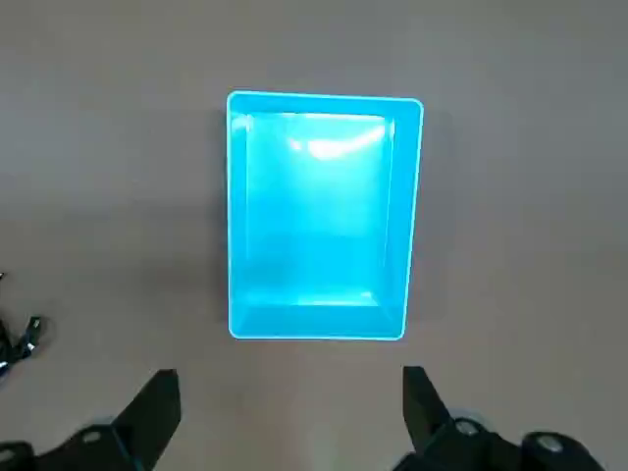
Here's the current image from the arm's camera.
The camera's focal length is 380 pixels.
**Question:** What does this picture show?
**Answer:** An empty, shiny blue rectangular container sits on a plain greyish surface, with black gripper fingers at the bottom edge and a small dark object at the left edge.

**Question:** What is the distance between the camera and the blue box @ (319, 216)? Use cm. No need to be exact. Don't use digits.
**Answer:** fifty-eight centimetres

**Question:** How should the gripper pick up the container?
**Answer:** Grip it gently by one of its side walls and keep it level as it lifts.

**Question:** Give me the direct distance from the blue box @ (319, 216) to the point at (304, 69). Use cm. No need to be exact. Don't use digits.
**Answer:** twenty-one centimetres

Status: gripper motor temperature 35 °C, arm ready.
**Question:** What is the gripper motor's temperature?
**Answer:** The gripper motor is at 35 °C.

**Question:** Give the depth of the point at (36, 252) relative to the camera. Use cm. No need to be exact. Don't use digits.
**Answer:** fifty-seven centimetres

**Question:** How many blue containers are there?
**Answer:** Just one.

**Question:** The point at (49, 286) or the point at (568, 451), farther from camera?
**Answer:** the point at (49, 286)

